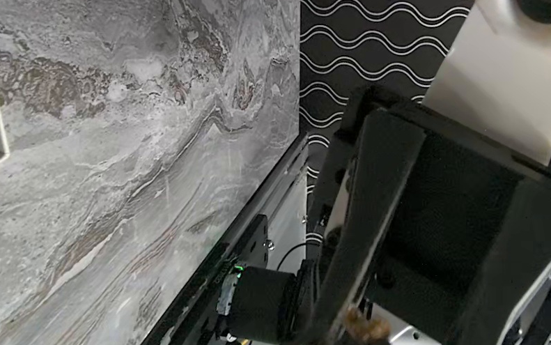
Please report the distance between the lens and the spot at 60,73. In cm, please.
From the lens, the spot at 60,73 is about 26 cm away.
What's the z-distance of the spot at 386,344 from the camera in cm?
The estimated depth of the spot at 386,344 from the camera is 9 cm.
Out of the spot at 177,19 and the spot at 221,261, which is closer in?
Of the spot at 177,19 and the spot at 221,261, the camera is closer to the spot at 177,19.
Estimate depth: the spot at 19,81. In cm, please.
The depth of the spot at 19,81 is 24 cm.
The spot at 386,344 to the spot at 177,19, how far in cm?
From the spot at 386,344 to the spot at 177,19 it is 30 cm.
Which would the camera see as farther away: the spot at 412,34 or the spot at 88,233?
Depth comparison of the spot at 412,34 and the spot at 88,233: the farther is the spot at 412,34.
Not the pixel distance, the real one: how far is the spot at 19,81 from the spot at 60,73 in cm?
The distance separating the spot at 19,81 and the spot at 60,73 is roughly 2 cm.
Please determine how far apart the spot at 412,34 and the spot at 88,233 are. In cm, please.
A straight line from the spot at 412,34 to the spot at 88,233 would be 48 cm long.
